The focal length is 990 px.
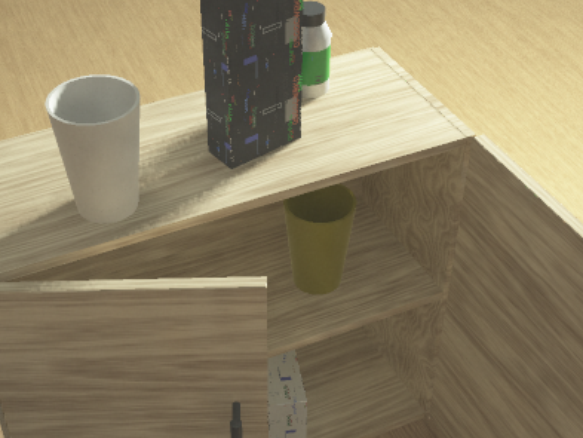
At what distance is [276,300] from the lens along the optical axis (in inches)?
43.06

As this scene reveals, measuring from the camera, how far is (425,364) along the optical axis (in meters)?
1.20

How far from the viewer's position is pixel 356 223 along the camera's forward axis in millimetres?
1199

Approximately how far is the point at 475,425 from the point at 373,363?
202 millimetres

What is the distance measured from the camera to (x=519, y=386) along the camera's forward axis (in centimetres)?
102.1

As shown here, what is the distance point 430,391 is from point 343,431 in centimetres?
11.8

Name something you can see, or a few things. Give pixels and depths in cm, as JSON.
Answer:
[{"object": "cup", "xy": [319, 241], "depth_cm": 104.1}, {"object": "bottle", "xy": [315, 51], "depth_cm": 99.7}, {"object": "box", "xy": [252, 55], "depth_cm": 87.6}]

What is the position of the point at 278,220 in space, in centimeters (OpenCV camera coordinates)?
(-1.6, 0.2, 119.8)

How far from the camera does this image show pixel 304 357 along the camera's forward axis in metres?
1.31

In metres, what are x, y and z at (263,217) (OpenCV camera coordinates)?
(-0.034, -0.002, 1.184)

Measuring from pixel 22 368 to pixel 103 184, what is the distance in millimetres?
179

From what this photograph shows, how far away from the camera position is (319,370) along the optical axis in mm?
1290

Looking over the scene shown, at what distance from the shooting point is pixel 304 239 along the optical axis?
1044 millimetres

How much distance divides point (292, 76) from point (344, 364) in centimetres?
49.9

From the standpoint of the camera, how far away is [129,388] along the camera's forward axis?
88.0cm
